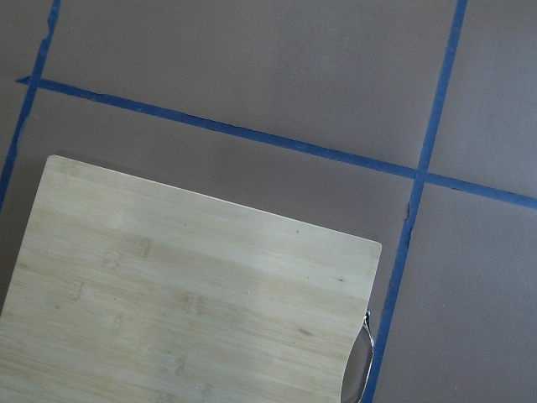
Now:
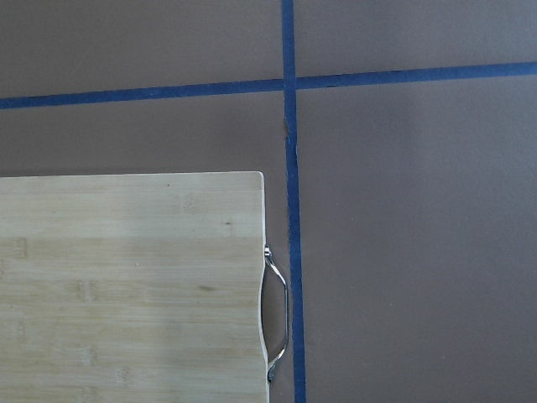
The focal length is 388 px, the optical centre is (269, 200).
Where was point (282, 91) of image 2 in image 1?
[412, 180]
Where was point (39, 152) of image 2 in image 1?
[183, 165]
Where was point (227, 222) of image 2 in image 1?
[340, 279]
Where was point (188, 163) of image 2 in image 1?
[315, 216]
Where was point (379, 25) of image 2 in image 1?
[506, 152]
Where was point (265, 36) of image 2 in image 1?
[411, 130]
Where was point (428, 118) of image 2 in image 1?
[526, 239]
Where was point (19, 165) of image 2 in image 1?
[160, 171]
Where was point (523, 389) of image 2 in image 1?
out of view
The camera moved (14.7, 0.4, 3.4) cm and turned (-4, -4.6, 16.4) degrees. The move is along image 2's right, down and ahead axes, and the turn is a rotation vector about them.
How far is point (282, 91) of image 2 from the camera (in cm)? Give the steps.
Same point in image 1: (412, 180)
Lens distortion: small
Without the rotation = (412, 180) rotated by (4, 4.6, -16.4) degrees = (434, 106)
Disparity in x = 434 - 282 = 152 px
Pixels from centre = 434 - 269 = 165 px
Depth = (focal length * move right - pixels from centre * move ahead) / disparity = (388 * 14.7 - 165 * 3.4) / 152 = (5703.6 - 561) / 152 = 5142.6 / 152 = 33.8 cm
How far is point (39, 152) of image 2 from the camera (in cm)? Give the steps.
Same point in image 1: (183, 165)
Lens distortion: small
Without the rotation = (183, 165) rotated by (4, 4.6, -16.4) degrees = (204, 160)
Disparity in x = 204 - 39 = 165 px
Pixels from centre = 204 - 269 = -65 px
Depth = (focal length * move right - pixels from centre * move ahead) / disparity = (388 * 14.7 - (-65) * 3.4) / 165 = (5703.6 - (-221)) / 165 = 5924.6 / 165 = 35.9 cm
